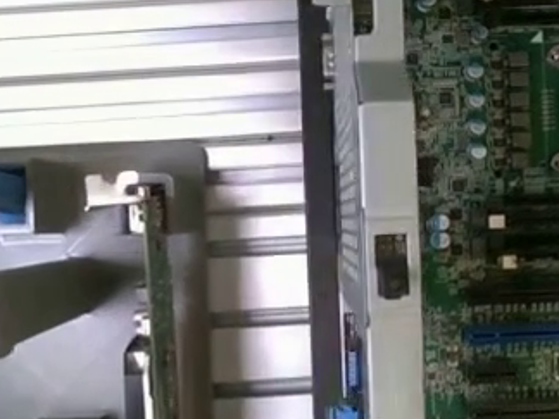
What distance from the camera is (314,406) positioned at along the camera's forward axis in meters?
0.359

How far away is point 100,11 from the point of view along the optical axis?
383 mm

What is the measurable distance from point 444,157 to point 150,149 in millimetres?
158

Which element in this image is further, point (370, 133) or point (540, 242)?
point (540, 242)

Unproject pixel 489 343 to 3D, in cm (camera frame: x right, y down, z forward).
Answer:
(11.0, 7.1, 35.0)

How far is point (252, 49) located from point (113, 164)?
0.100 meters

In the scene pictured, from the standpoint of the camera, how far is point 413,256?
205 mm

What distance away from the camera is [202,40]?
380 millimetres

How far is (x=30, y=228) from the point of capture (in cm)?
33.7

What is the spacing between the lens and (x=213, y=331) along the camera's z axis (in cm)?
37.7

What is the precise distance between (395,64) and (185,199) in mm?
182

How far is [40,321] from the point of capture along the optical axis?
0.288m

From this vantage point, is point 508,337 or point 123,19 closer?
point 508,337

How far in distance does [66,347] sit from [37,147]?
0.112 meters

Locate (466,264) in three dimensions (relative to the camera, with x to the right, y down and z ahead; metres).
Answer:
(0.098, 0.029, 0.353)

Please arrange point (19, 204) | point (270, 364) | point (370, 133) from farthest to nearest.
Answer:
point (270, 364), point (19, 204), point (370, 133)

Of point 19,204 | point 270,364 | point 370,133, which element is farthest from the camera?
point 270,364

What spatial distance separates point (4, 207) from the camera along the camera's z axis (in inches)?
12.76

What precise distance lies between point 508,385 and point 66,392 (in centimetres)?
23.9

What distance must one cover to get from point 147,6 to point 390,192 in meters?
0.233

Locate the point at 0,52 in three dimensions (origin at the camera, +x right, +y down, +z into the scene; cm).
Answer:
(-15.5, -8.7, 38.6)

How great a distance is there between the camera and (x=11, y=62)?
0.385 meters

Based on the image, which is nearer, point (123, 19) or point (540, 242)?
point (540, 242)
